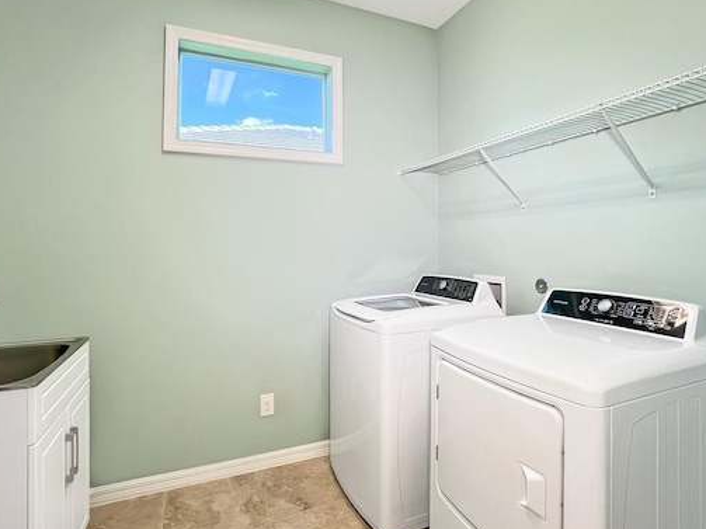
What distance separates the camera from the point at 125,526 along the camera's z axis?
5.72 ft

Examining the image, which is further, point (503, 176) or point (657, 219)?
point (503, 176)

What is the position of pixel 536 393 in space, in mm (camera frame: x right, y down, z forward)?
(464, 323, 941)

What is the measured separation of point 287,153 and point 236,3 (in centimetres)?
85

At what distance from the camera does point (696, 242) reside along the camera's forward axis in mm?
1208

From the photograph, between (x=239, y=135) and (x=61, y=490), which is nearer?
(x=61, y=490)

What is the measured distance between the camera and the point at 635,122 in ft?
4.52

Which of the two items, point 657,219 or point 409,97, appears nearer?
point 657,219

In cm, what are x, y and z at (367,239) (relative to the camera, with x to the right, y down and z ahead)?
(9, -16, 238)

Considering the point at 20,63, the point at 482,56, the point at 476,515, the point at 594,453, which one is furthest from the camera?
the point at 482,56

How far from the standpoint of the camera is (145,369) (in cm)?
195

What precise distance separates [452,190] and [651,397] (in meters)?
1.76

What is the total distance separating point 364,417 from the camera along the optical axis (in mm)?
1707

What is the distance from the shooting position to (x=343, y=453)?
194 cm

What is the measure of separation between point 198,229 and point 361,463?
4.65ft

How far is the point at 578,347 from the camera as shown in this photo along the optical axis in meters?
1.07

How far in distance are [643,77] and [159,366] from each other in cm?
248

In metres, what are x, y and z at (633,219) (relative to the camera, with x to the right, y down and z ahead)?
(1.08, -0.17, 1.40)

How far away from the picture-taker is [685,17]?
1.22 meters

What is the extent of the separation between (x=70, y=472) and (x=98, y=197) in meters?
1.18

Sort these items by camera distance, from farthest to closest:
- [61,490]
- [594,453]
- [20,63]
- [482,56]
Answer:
[482,56] > [20,63] > [61,490] > [594,453]

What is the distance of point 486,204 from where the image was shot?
7.07 feet

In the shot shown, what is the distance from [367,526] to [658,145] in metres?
1.96
